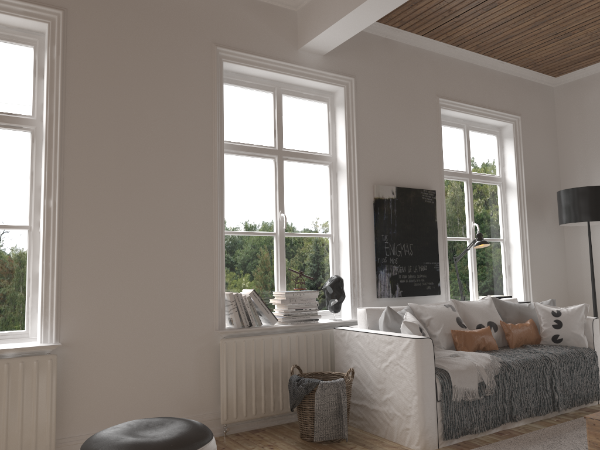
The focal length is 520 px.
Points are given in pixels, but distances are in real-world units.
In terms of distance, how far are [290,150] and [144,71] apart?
1.25 m

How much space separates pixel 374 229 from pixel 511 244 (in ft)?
6.37

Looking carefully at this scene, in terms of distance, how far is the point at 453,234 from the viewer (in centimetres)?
498

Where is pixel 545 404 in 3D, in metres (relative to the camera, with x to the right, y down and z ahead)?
(1.65, 1.20, 3.48)

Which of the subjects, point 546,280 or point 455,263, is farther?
point 546,280

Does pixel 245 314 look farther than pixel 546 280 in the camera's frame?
No

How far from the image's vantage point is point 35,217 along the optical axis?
10.00 feet

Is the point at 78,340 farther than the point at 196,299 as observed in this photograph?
No

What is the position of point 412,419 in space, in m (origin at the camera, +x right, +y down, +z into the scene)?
(0.65, 1.13, 3.01)

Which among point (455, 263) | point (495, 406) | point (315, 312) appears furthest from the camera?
point (455, 263)

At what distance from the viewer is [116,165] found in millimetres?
3151

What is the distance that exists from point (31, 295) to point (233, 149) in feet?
5.34

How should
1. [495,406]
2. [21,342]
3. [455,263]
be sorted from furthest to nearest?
[455,263]
[495,406]
[21,342]

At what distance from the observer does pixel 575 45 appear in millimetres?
4851

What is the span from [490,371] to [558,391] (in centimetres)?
68

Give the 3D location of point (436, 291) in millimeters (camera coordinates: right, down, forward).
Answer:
(1162, 567, 4432)

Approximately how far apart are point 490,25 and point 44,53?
3.48 metres

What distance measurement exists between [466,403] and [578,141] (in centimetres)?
365

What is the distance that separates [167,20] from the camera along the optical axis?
3.41 meters

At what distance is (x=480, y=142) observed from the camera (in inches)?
210

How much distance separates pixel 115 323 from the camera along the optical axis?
3064mm

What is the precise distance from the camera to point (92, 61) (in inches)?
123

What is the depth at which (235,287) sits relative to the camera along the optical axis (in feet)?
12.2
